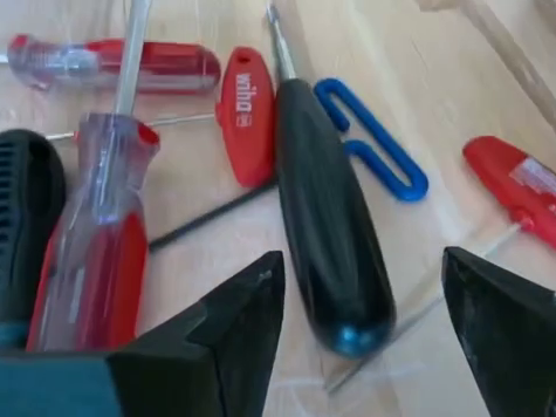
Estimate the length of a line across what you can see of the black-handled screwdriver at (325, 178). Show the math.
Real span ≈ 2.7 cm
Endpoints: (280, 191), (353, 170)
Apparent span = sqrt((353 - 280)^2 + (191 - 170)^2) = 76 px
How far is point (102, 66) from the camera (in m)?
0.177
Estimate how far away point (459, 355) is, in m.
0.131
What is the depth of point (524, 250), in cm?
15.2
